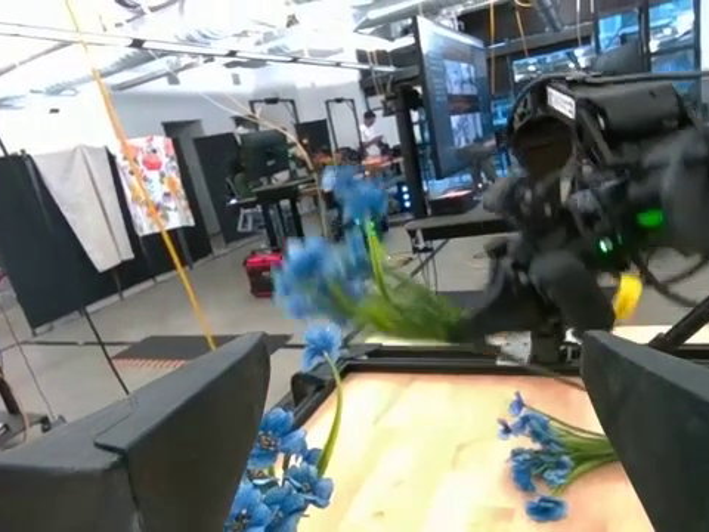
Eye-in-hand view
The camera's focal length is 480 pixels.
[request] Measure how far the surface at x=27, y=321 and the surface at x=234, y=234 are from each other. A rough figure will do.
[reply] Somewhere around 2.3 meters.
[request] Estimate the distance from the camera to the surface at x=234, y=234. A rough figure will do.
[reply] The depth is 6.2 meters.
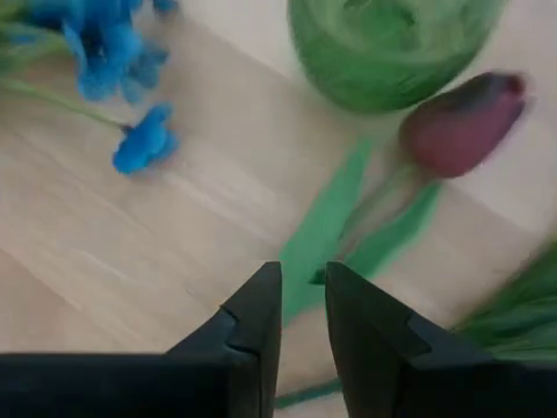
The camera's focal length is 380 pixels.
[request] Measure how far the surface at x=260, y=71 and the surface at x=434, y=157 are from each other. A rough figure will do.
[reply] Somewhere around 0.1 meters.
